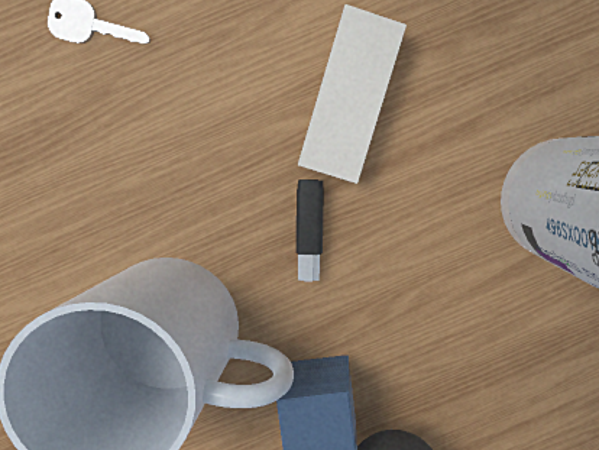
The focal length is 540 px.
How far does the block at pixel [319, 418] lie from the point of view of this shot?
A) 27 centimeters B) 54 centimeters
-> A) 27 centimeters
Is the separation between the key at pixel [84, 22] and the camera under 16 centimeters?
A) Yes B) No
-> B) No
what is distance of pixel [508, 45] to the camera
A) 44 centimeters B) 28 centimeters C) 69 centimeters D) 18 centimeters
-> B) 28 centimeters
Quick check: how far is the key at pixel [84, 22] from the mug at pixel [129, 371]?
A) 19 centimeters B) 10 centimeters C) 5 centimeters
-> A) 19 centimeters
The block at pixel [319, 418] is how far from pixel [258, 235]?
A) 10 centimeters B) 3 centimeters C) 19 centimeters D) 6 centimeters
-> A) 10 centimeters
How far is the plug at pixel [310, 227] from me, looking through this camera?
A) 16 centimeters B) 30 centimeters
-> B) 30 centimeters
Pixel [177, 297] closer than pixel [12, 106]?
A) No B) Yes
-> B) Yes
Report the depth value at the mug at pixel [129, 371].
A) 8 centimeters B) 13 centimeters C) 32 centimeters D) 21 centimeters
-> C) 32 centimeters
